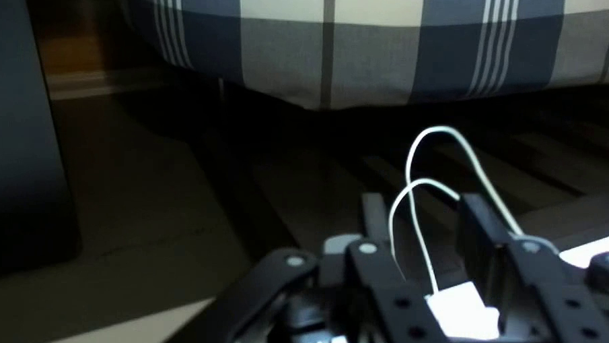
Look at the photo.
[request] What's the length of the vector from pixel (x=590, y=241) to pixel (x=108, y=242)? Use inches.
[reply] It's about 14.6 in.
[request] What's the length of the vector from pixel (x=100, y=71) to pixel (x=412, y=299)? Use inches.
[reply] It's about 38.3 in.
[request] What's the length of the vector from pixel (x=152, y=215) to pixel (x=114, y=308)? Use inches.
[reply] It's about 5.2 in.
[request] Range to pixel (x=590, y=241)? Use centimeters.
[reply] It's roughly 28.0 cm from the lens.
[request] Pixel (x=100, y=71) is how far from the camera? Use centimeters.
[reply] 95.6 cm.
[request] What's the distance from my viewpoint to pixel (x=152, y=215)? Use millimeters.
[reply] Looks like 474 mm.
